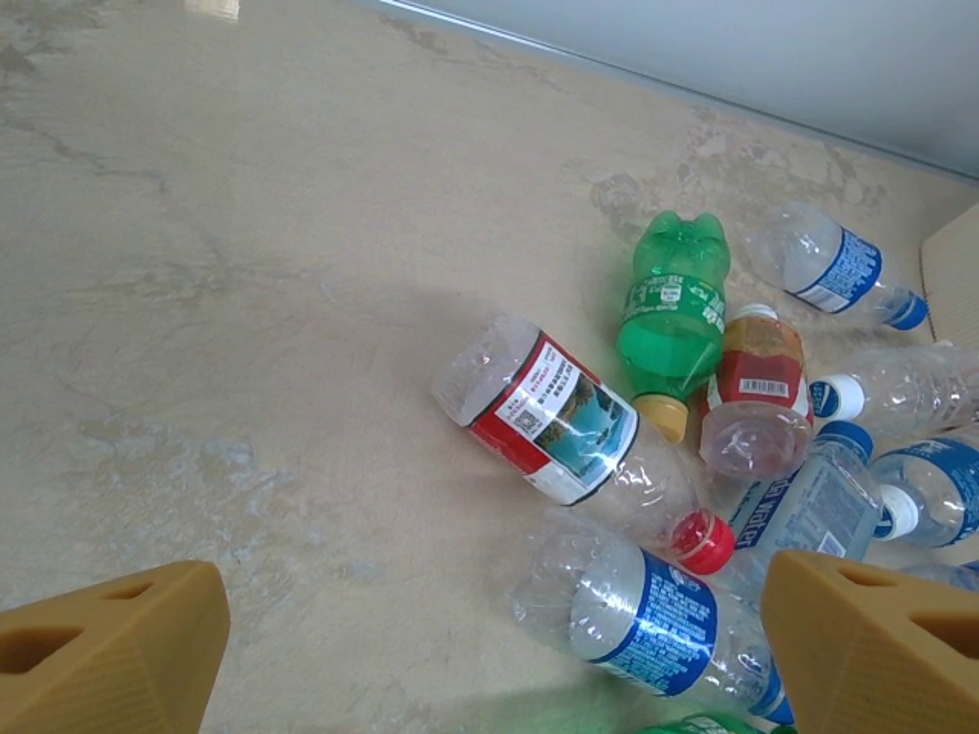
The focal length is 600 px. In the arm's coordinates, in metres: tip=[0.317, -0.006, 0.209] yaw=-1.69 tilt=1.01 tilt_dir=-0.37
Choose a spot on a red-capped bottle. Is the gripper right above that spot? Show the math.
Red-capped bottle: at (566, 421)
Going straight down, the gripper lands at: (322, 652)
Gap right in the image ≈ 0.088 m
Gap up in the image ≈ 0.094 m
Image right, in the arm's axes = (cos(yaw), sin(yaw)) = (cos(-1.69), sin(-1.69)) = (-0.119, -0.993)
Image up, in the arm's axes = (-sin(yaw), cos(yaw)) = (0.993, -0.119)
Move = gap right · image right + gap up · image up = 0.088 · (-0.119, -0.993) + 0.094 · (0.993, -0.119) = (0.083, -0.099) m
New position = tip + move = (0.317, -0.006) + (0.083, -0.099) = (0.400, -0.105) m
Distance to move = √(0.083² + (-0.099)²) = 0.129 m
Lined up (within 0.02 m)? 0.129 ≥ 0.02, so no
